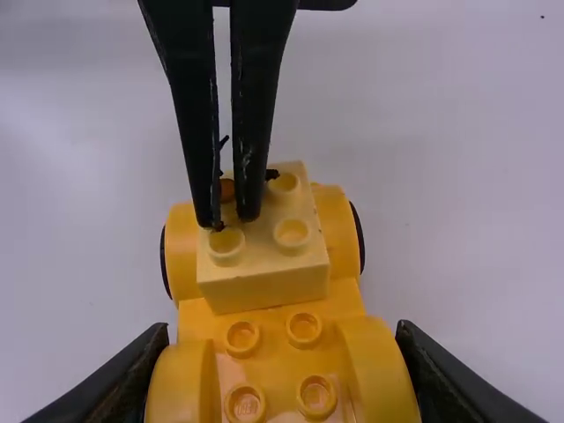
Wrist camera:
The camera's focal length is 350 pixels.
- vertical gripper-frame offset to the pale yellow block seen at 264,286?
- up: 19 millimetres
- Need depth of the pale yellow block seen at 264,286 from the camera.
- around 86 millimetres
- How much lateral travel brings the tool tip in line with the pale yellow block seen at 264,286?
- left: 5 millimetres
